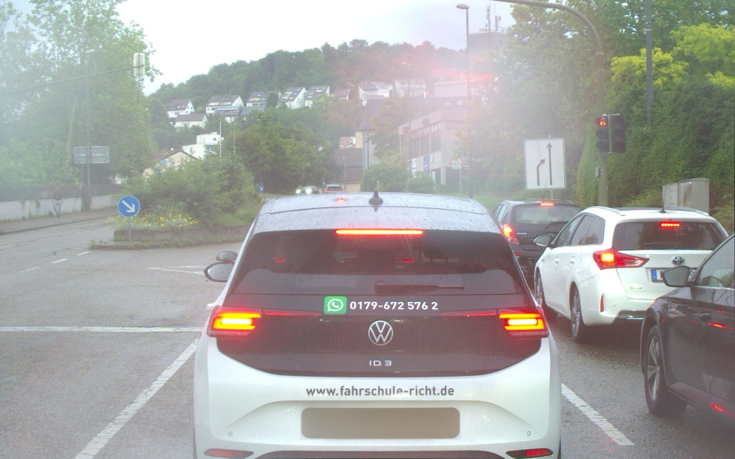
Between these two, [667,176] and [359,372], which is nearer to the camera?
[359,372]

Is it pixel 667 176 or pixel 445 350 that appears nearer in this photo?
pixel 445 350

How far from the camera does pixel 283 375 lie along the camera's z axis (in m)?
5.75

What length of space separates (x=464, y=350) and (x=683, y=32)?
157 feet

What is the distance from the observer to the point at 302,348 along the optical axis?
5824 mm

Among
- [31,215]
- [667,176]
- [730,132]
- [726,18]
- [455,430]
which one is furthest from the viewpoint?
[31,215]

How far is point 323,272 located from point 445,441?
3.02 feet

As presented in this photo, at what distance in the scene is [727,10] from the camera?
58.8 m

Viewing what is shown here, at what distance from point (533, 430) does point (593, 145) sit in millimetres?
36976

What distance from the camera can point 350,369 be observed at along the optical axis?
18.9ft

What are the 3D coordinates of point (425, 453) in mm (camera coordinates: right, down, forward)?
(266, 996, 5735)

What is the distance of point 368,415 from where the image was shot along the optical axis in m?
5.73

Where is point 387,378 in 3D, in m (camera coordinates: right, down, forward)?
(0.10, 0.68, 5.78)

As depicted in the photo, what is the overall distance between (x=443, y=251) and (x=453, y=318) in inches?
12.0

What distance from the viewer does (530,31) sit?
58016mm

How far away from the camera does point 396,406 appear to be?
572cm

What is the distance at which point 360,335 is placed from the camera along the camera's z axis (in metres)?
5.83

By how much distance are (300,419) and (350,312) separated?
1.70 feet

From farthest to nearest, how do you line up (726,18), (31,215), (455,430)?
1. (31,215)
2. (726,18)
3. (455,430)

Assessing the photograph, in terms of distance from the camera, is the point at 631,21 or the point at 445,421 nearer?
the point at 445,421

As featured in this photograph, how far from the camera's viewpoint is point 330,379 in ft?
19.0

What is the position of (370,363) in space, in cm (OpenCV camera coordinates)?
(2, 61, 577)

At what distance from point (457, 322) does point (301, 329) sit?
2.26 ft
